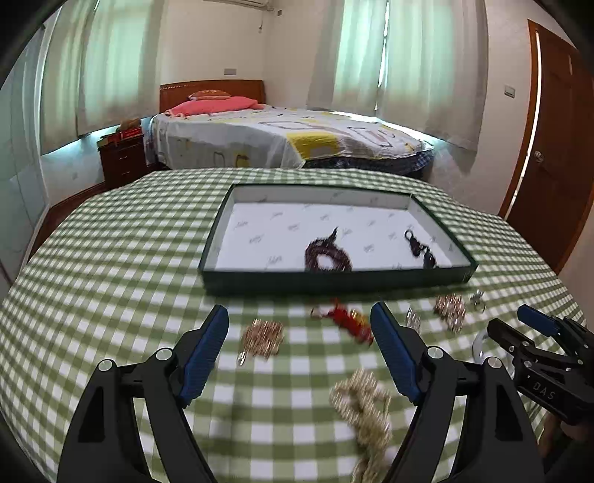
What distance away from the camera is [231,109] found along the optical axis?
1.808m

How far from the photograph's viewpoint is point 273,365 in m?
0.164

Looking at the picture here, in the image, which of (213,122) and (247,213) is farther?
(213,122)

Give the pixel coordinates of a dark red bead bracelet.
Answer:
(329, 256)

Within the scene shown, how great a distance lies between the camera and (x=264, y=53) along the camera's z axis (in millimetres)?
2155

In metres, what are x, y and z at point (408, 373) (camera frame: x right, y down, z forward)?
(0.040, 0.046, 0.067)

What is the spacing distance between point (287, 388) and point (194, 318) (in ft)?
0.348

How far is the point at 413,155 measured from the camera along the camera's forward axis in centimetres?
126.9

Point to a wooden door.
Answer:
(557, 149)

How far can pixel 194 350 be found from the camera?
76 mm

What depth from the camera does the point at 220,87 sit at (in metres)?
2.046

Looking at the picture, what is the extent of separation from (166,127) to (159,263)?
5.554ft

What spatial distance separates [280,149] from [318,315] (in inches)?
21.86

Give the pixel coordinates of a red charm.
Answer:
[349,320]

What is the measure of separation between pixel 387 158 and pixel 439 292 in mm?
985

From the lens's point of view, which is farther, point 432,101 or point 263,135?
point 432,101

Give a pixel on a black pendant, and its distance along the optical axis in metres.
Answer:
(421, 247), 0.301 metres

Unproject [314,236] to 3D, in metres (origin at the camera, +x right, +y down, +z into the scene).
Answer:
(0.019, -0.016, 0.310)

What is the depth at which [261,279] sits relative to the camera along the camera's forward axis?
0.663 ft

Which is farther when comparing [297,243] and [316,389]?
[297,243]

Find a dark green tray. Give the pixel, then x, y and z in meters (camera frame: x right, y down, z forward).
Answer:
(334, 284), at (0.033, 0.035, 0.216)

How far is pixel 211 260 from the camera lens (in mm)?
231

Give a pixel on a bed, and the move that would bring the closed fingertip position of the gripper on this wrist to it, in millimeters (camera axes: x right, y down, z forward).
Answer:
[282, 138], offset (-50, -357, 480)
